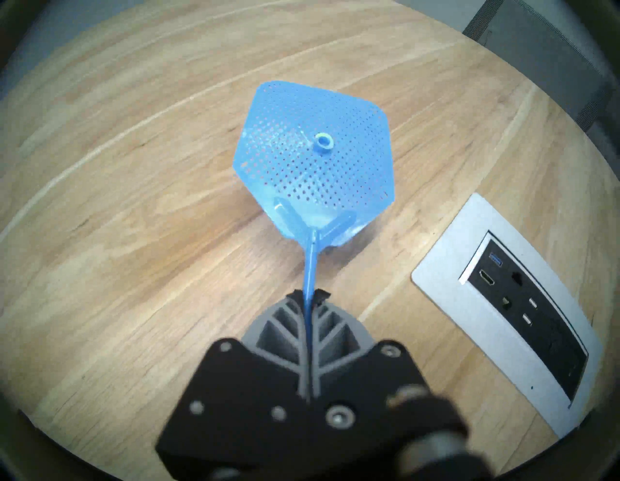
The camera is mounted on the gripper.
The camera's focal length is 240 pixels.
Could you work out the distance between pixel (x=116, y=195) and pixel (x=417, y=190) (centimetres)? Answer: About 25.5 centimeters
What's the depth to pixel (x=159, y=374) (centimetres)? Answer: About 12.6 centimeters
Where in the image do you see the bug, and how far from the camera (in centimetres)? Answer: No bug in view
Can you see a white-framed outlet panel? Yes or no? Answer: Yes
